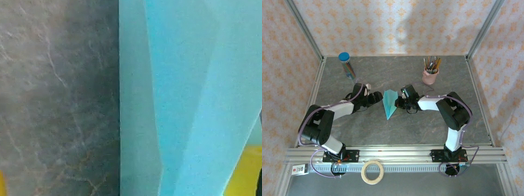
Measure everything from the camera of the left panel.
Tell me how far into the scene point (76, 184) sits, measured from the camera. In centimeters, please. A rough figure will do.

15

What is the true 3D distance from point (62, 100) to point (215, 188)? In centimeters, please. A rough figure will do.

7

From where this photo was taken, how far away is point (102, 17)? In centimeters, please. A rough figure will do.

15

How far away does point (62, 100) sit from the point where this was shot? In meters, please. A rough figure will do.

0.15

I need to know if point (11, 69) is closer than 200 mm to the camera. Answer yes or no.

Yes

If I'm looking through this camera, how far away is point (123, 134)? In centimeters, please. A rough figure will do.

16

